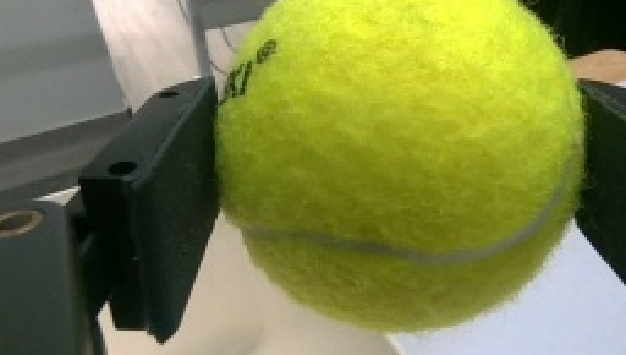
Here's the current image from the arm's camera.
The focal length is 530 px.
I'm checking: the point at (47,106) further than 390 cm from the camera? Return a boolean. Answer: False
